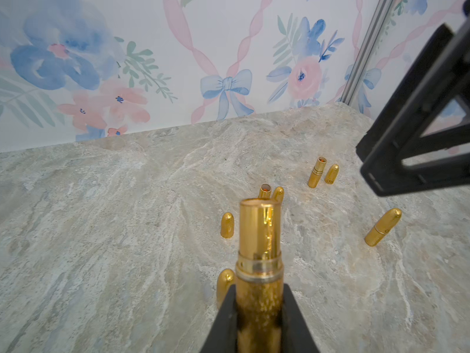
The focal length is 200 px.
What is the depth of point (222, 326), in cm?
6.3
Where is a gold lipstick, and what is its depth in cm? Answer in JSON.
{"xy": [260, 264], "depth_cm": 7.0}
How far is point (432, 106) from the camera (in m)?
0.07
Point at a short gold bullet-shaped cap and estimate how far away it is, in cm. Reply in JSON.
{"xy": [389, 219], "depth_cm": 27.7}
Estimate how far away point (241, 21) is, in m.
0.44
